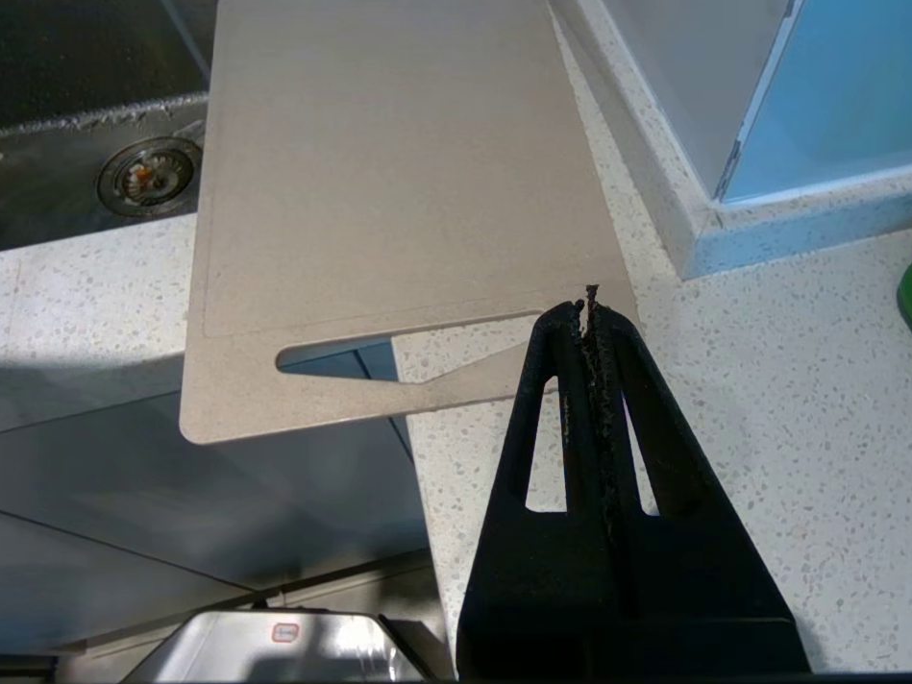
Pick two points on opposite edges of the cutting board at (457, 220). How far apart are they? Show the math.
Actual size ≈ 25.2 cm
Edge pixels: (198, 220), (609, 220)
Apparent size = 609 - 198 = 411 px
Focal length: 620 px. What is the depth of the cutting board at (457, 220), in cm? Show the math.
Distance = focal length · actual size / apparent size = 620 · 25.2 / 411 = 38.0 cm
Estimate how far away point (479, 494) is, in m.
0.30
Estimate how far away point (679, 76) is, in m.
0.31
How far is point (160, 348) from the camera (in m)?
0.35
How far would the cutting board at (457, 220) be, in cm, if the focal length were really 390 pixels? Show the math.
Distance = focal length · actual size / apparent size = 390 · 25.2 / 411 = 23.9 cm
